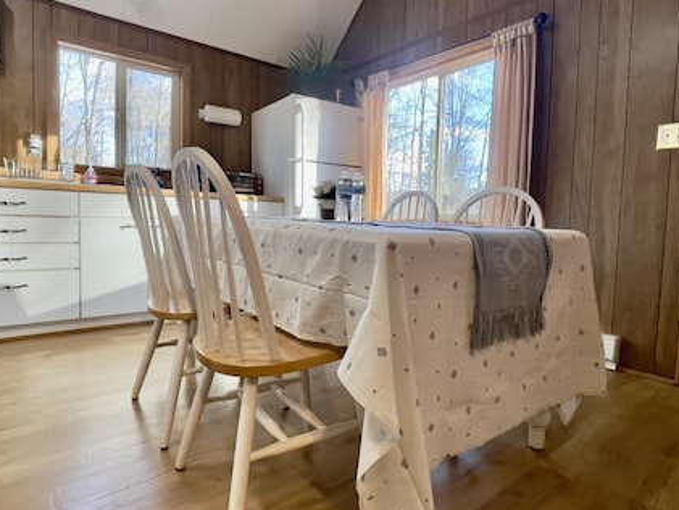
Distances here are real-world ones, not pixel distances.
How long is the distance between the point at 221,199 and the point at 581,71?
2215 mm

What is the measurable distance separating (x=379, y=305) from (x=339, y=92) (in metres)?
3.22

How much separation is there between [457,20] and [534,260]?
7.75ft

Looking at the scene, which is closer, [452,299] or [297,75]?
[452,299]

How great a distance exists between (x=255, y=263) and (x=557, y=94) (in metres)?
2.18

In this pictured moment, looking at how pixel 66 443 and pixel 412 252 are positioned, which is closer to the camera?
pixel 412 252

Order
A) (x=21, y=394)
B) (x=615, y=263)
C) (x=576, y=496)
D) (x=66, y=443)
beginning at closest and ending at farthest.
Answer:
(x=576, y=496) → (x=66, y=443) → (x=21, y=394) → (x=615, y=263)

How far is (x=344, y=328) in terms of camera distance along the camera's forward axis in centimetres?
97

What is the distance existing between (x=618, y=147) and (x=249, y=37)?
2.87 metres

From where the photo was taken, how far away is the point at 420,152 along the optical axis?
3.08m

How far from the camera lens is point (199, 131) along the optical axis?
11.2ft

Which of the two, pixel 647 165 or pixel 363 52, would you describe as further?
pixel 363 52

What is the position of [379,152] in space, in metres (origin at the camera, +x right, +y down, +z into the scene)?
(0.34, -0.84, 3.32)

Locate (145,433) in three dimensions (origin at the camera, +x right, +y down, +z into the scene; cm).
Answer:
(-64, 59, 141)

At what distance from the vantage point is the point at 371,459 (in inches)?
32.2

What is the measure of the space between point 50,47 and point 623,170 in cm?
354

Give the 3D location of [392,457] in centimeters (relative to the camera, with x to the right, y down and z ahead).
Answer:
(11, 40, 83)

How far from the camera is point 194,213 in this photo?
102cm

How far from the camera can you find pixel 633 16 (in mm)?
1962

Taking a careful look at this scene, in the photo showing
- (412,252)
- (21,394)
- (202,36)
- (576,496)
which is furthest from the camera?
(202,36)

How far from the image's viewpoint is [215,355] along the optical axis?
98 cm

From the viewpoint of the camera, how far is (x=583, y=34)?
2.14 metres

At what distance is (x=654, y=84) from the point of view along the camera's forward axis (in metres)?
1.91
